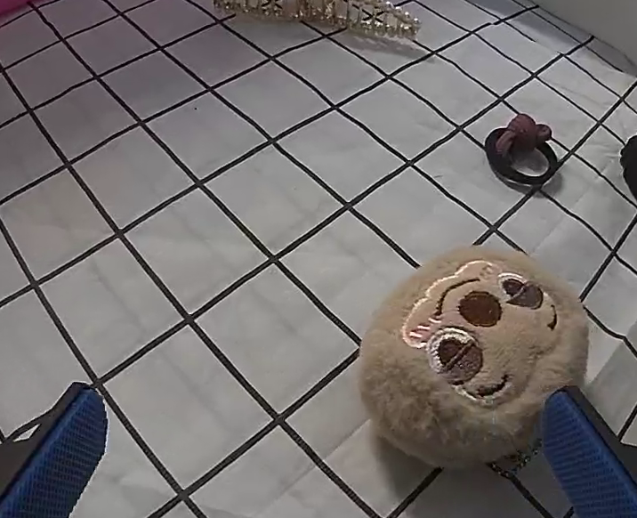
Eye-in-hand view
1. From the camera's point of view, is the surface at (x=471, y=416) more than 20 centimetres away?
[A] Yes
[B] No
[B] No
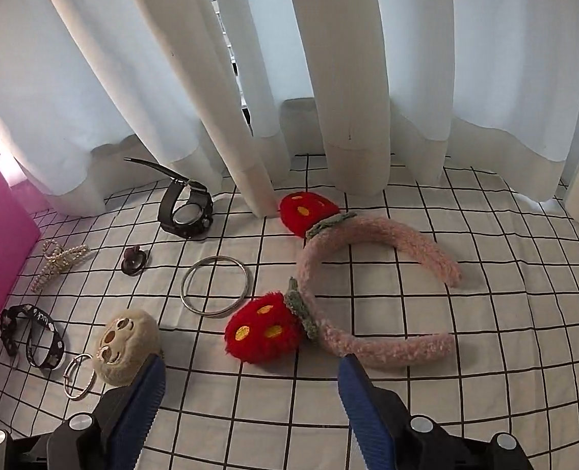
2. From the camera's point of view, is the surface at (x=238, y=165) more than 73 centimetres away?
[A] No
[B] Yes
[A] No
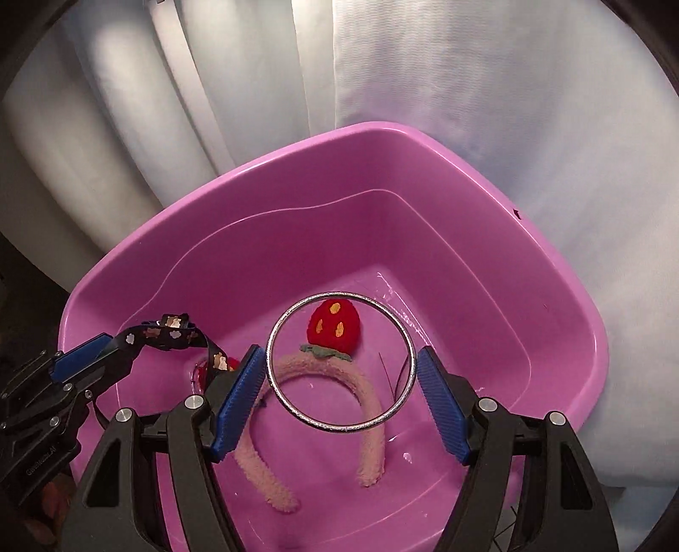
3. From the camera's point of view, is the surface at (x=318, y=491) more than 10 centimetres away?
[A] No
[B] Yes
[B] Yes
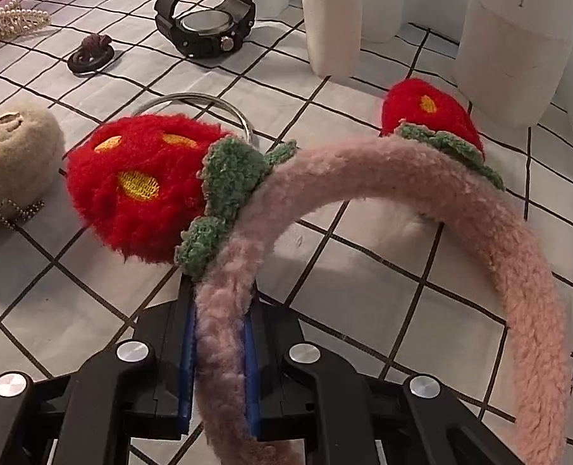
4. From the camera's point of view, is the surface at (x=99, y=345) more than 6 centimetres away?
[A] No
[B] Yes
[B] Yes
